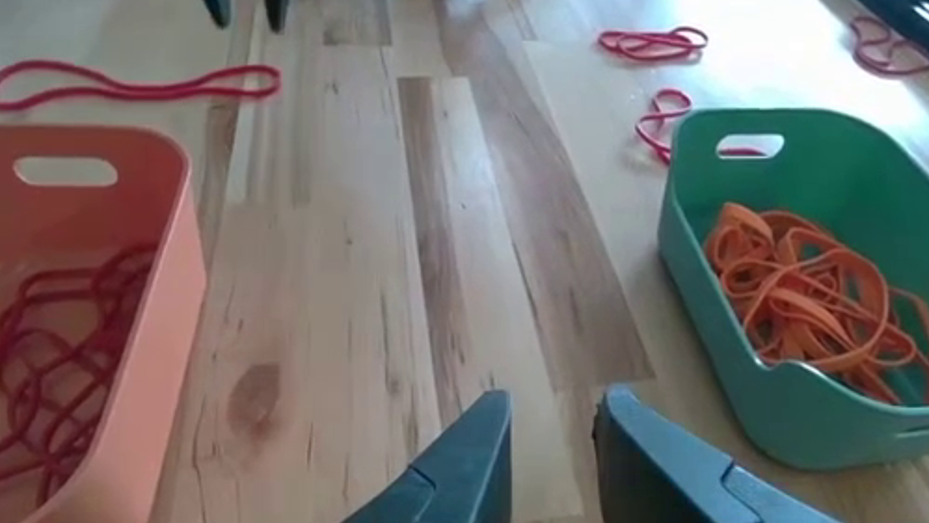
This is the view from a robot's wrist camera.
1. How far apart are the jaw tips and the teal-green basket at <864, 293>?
Around 19.7 centimeters.
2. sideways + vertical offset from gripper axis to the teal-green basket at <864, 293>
Right 13.8 centimeters / down 2.4 centimeters.
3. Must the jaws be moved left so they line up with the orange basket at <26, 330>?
Yes.
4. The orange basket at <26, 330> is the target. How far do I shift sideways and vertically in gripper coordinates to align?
Left 18.5 centimeters / down 2.8 centimeters.
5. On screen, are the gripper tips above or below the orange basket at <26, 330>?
Below.
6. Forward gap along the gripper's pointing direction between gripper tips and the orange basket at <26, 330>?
Around 10.7 centimeters.
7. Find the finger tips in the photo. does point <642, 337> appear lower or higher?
Higher.
